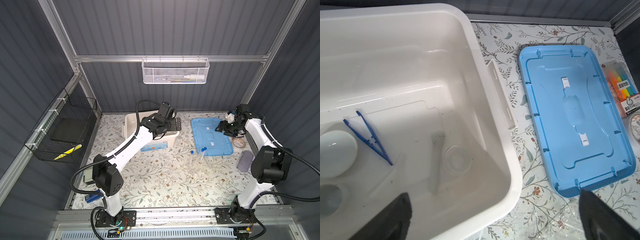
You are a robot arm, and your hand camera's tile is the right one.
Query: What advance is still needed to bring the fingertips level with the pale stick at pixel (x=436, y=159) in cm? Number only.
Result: 17.8
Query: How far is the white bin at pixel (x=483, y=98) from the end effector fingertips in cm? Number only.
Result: 12.4
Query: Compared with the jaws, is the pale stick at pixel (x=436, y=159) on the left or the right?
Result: left
